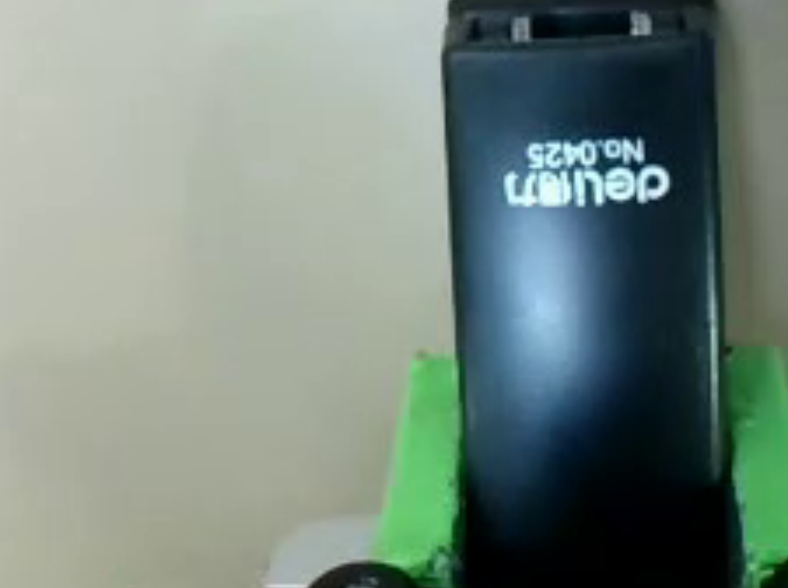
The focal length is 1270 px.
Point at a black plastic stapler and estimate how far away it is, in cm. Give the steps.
Location: (590, 309)
Edges: (460, 437), (726, 429)
Apparent size = sqrt((726 - 460)**2 + (437 - 429)**2) = 266 px
True size ~ 2.7 cm
Depth = focal length * true size / apparent size = 1270 * 2.7 / 266 = 12.9 cm
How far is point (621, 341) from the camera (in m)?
0.123
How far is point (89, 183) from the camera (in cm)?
16.8
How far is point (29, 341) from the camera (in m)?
0.175
